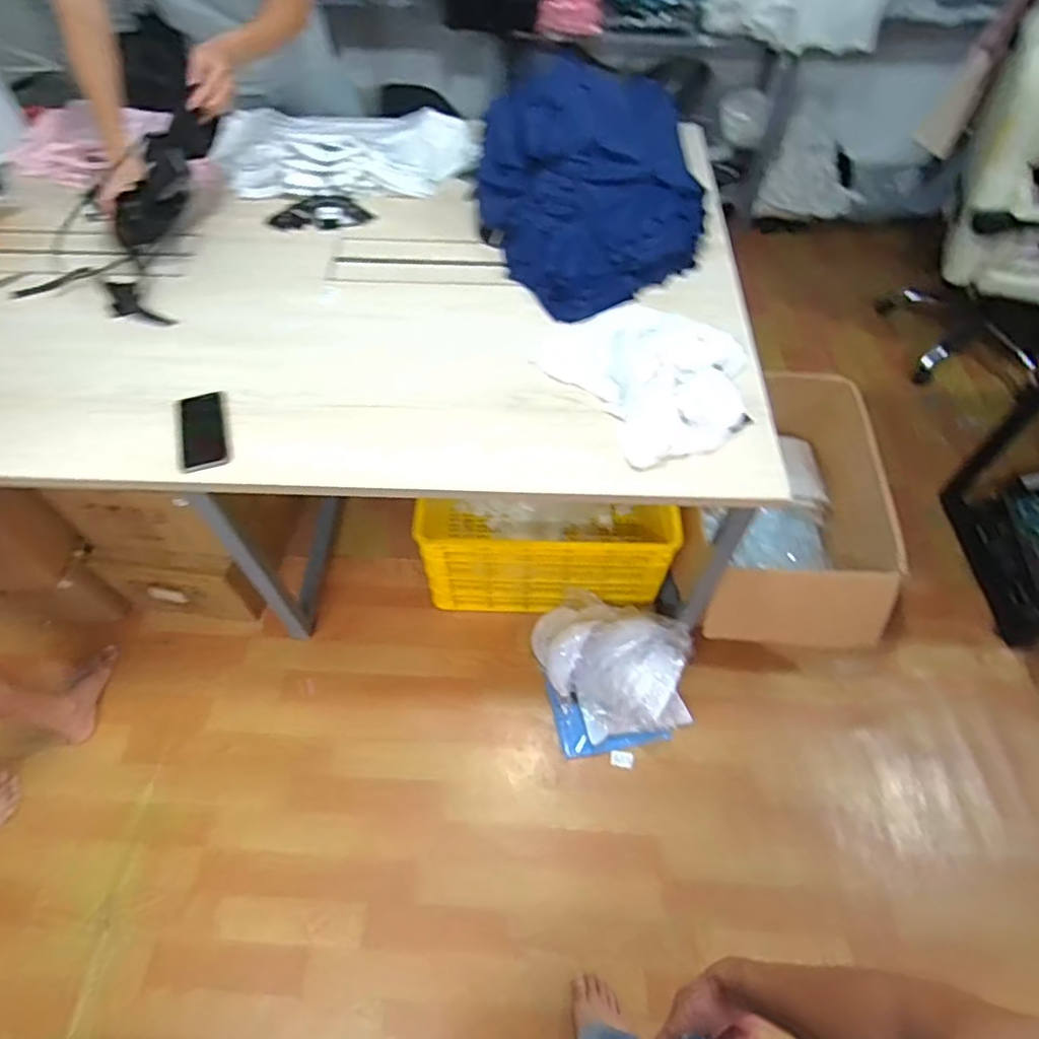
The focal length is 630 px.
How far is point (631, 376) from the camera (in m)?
1.059
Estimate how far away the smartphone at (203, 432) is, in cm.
109.3
